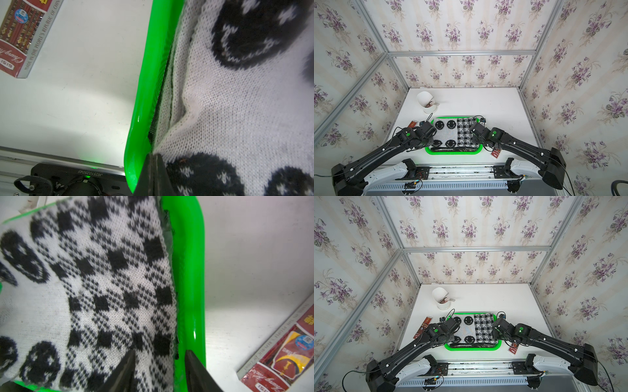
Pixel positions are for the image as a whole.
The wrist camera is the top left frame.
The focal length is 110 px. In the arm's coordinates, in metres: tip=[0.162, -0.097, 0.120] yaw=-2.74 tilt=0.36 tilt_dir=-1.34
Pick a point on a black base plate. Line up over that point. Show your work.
Black base plate: pixel (81, 172)
Spot straight below the gripper: (152, 118)
Gap right in the image ~ -0.132 m
Gap up in the image ~ -0.094 m
Image right, in the arm's axes = (cos(yaw), sin(yaw)) = (cos(-2.74), sin(-2.74)) = (-0.920, -0.391)
Image up, in the arm's axes = (-sin(yaw), cos(yaw)) = (0.391, -0.920)
Move = gap right * image right + gap up * image up = -0.132 * (-0.920, -0.391) + (-0.094) * (0.391, -0.920) = (0.085, 0.138) m
Target = tip + move = (0.162, -0.097) + (0.085, 0.138) = (0.247, 0.041) m
Length of the move = sqrt(0.085**2 + 0.138**2) = 0.162 m
Lined up already (within 0.02 m)? 0.162 >= 0.02, so no
